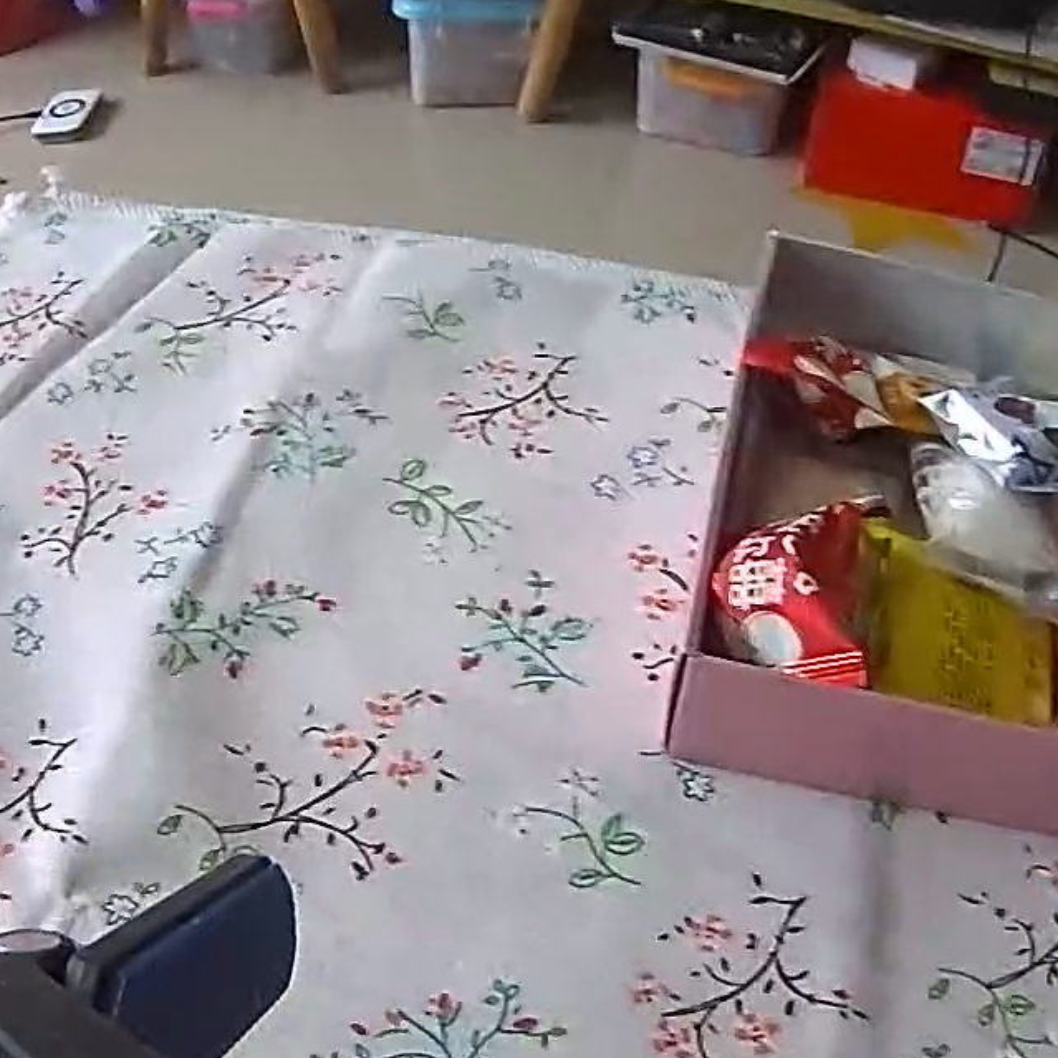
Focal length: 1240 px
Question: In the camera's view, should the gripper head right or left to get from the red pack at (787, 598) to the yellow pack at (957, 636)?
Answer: Right

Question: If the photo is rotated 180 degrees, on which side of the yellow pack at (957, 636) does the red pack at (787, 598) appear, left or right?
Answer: Right

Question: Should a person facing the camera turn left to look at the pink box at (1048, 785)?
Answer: Yes

